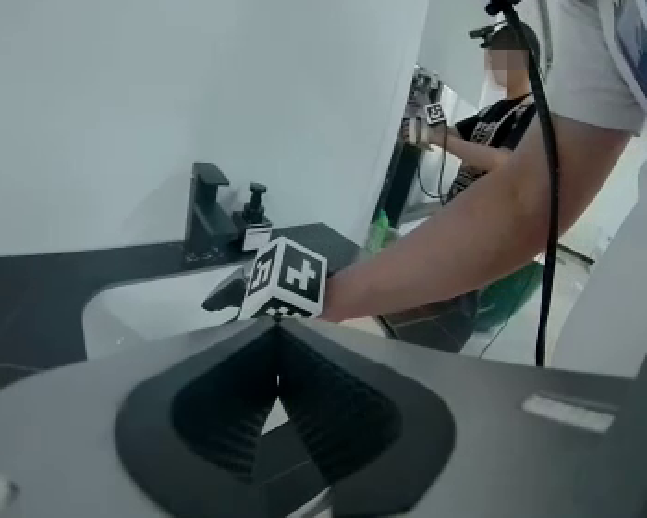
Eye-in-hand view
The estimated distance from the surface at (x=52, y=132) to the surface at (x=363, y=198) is 83.0 cm.
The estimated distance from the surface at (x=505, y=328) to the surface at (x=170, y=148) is 209.0 cm.
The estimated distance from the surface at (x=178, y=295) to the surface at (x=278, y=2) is 58.7 cm.
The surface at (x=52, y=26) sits 18.2 cm from the camera.
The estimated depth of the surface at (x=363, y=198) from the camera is 90.3 cm.
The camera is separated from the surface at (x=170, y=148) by 42.0 cm.
